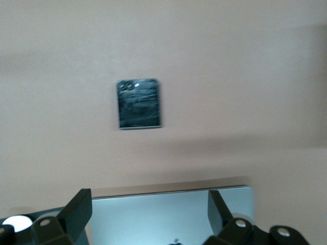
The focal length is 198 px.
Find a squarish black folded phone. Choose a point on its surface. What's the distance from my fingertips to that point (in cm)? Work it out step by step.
Where the fingertips would meet: pixel (151, 195), depth ≈ 16.4 cm
Squarish black folded phone: pixel (138, 103), depth ≈ 34.9 cm
Forward = object depth − fingertip depth = 34.9 − 16.4 = 18.5 cm
Right of the fingertips ≈ -3.5 cm
Down from the fingertips ≈ -9.5 cm
Total distance = √(forward² + right² + down²) = √(18.5² + (-3.5)² + (-9.5)²) = 21.1 cm
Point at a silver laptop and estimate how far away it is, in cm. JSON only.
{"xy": [168, 214], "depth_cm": 36.4}
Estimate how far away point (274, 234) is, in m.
0.095
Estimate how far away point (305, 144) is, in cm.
36.3
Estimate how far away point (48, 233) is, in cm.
9.8
